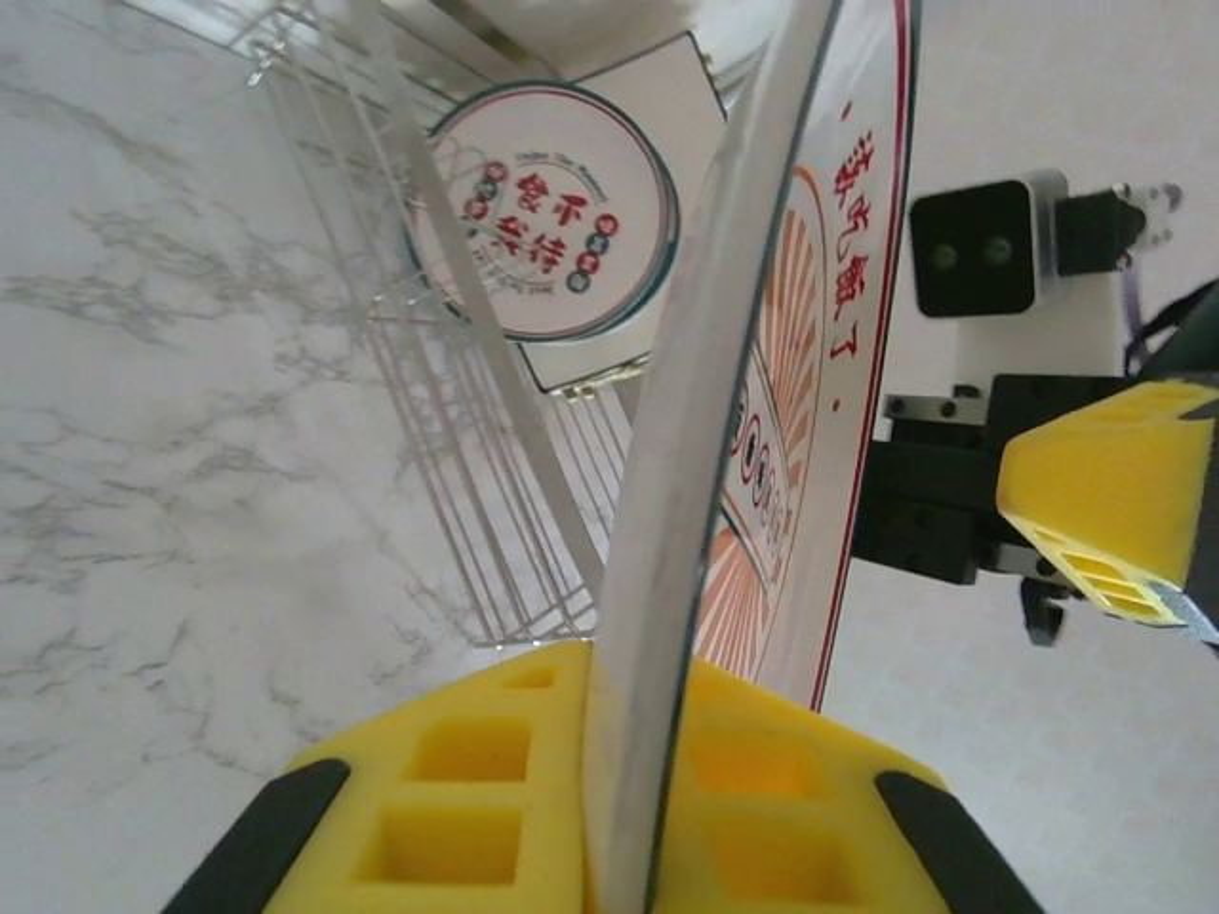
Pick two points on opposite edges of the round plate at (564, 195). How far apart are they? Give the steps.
Real size ≈ 17.9 cm
Edge pixels: (518, 83), (615, 326)
Size in the image = √((615 − 518)² + (326 − 83)²) = 262 px
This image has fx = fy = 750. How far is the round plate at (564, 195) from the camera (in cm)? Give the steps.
Depth = focal length × real size / size in the image = 750 × 17.9 / 262 = 51.2 cm
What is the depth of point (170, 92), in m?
0.379
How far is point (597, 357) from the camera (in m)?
0.553
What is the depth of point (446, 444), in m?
0.478
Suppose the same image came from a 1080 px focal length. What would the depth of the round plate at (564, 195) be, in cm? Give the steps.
Depth = focal length × real size / size in the image = 1080 × 17.9 / 262 = 73.8 cm
